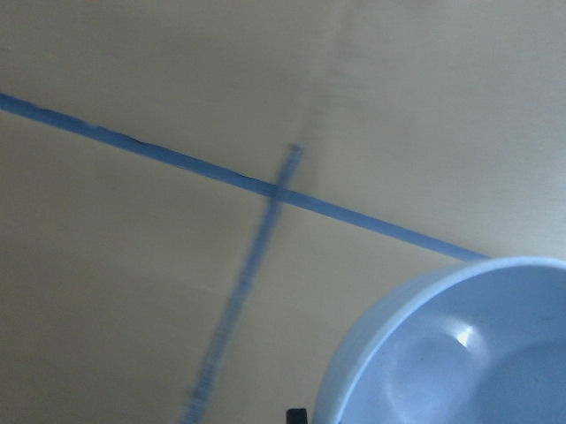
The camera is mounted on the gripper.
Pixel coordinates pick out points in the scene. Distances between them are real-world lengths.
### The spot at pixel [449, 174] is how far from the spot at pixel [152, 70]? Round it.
9in

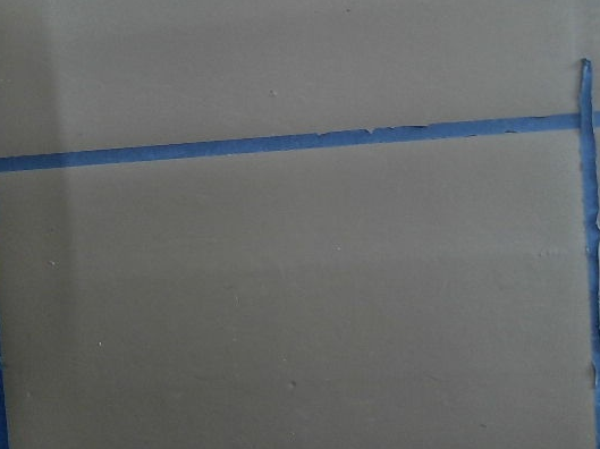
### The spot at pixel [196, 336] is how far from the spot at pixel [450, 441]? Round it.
7in

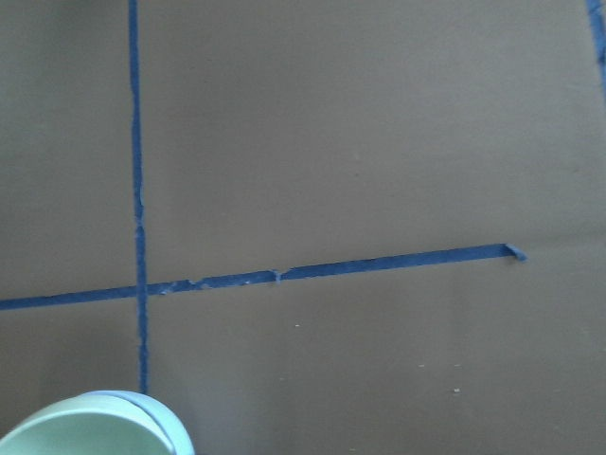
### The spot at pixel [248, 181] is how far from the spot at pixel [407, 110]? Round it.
6in

